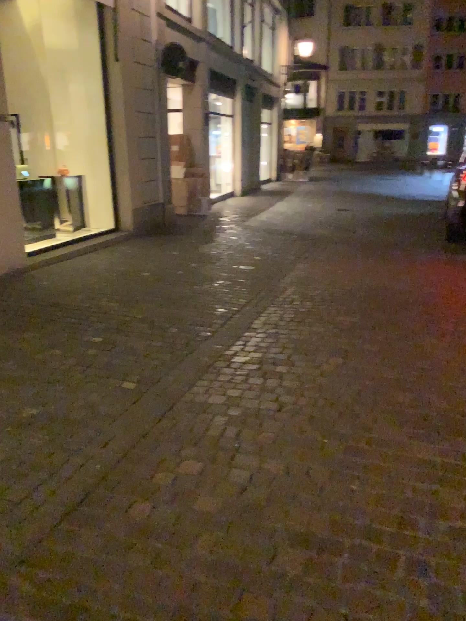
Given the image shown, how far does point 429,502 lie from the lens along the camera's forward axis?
212 centimetres

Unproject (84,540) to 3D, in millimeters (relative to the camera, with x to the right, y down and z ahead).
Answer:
(-564, 910, 1970)

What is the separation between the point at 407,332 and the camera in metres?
4.11

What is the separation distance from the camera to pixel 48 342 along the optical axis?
13.1 feet

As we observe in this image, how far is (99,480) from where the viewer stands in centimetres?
235

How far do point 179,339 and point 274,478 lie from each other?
1.94m

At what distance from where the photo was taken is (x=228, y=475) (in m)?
2.34

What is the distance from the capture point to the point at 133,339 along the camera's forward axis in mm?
4078

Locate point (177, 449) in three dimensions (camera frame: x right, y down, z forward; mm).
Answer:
(-275, 729, 2582)

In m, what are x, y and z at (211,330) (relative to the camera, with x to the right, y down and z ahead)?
(-0.17, 0.22, 4.28)

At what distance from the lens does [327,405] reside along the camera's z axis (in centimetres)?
295

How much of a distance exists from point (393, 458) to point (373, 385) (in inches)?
31.3

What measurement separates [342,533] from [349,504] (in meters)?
0.18

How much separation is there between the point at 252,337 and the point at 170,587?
249 centimetres

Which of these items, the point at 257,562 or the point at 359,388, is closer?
the point at 257,562

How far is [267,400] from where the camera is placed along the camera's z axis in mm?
3045

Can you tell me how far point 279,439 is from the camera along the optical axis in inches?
103

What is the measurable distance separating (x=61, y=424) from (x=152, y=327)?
1.61 metres

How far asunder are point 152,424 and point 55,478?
607mm

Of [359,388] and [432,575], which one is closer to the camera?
[432,575]
